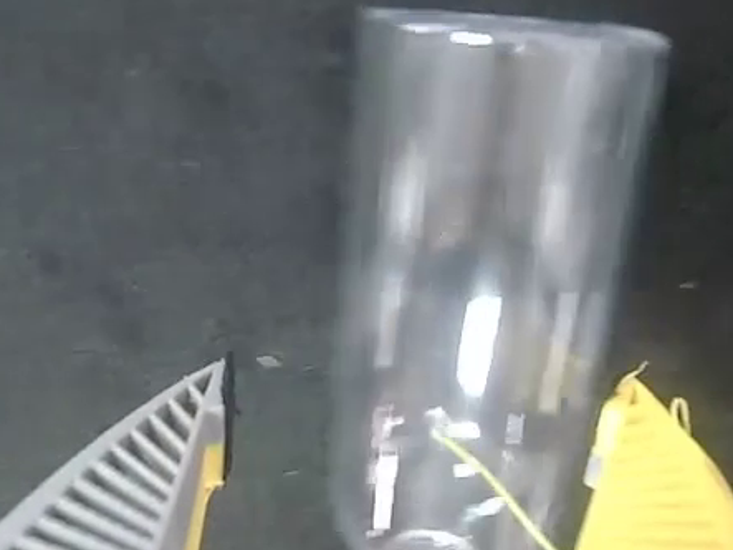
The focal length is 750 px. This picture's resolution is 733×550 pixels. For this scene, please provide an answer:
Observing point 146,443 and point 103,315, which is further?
point 103,315

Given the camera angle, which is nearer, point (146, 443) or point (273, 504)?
point (146, 443)

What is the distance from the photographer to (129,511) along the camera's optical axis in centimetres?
9.2

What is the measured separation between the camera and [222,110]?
145mm

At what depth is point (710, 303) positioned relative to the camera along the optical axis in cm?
14.1

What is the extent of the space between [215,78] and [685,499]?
0.106m

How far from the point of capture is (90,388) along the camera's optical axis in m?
0.171

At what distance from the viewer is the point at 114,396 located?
170 millimetres

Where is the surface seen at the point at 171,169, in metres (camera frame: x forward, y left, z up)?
(0.151, 0.040, 0.021)

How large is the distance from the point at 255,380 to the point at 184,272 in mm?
28

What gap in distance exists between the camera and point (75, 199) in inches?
6.19

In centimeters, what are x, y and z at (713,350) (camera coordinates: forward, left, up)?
(14.3, -6.3, -1.4)

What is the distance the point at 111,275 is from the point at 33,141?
0.106 feet

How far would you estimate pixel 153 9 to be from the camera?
142 millimetres

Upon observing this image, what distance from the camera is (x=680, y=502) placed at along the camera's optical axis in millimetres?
100

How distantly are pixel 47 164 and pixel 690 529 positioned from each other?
135 mm
